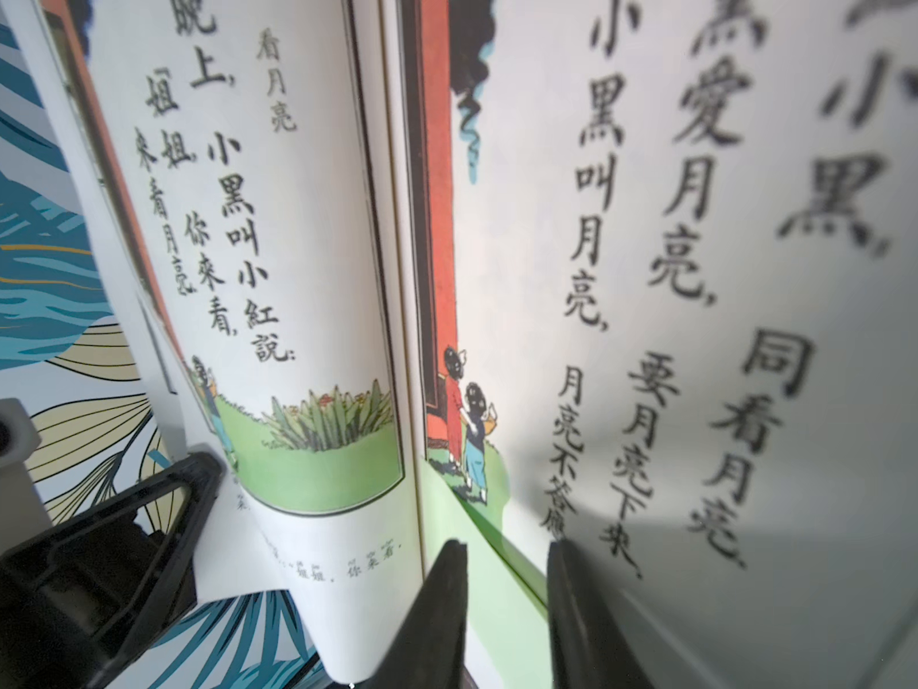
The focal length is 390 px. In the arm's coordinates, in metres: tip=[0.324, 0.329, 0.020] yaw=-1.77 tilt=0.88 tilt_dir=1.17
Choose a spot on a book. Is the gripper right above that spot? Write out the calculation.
Book: at (621, 278)
Going straight down, the gripper lands at: (532, 543)
Offset right in the picture ≈ 0.021 m
Offset up in the picture ≈ 0.068 m
Picture right, in the arm's axes = (cos(yaw), sin(yaw)) = (cos(-1.77), sin(-1.77)) = (-0.198, -0.980)
Picture up, in the arm's axes = (-sin(yaw), cos(yaw)) = (0.980, -0.198)
Move = offset right · picture right + offset up · picture up = 0.021 · (-0.198, -0.980) + 0.068 · (0.980, -0.198) = (0.062, -0.034) m
Goal = tip + move = (0.324, 0.329) + (0.062, -0.034) = (0.386, 0.295) m
Length of the move = √(0.062² + (-0.034)²) = 0.071 m
Lined up (within 0.02 m)? 0.071 ≥ 0.02, so no
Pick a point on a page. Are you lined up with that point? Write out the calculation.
Page: at (735, 252)
Going straight down, the gripper lands at: (532, 543)
Offset right in the picture ≈ 0.037 m
Offset up in the picture ≈ 0.073 m
Picture right, in the arm's axes = (cos(yaw), sin(yaw)) = (cos(-1.77), sin(-1.77)) = (-0.198, -0.980)
Picture up, in the arm's axes = (-sin(yaw), cos(yaw)) = (0.980, -0.198)
Move = offset right · picture right + offset up · picture up = 0.037 · (-0.198, -0.980) + 0.073 · (0.980, -0.198) = (0.064, -0.051) m
Goal = tip + move = (0.324, 0.329) + (0.064, -0.051) = (0.388, 0.278) m
Length of the move = √(0.064² + (-0.051)²) = 0.082 m
Lined up (within 0.02 m)? 0.082 ≥ 0.02, so no
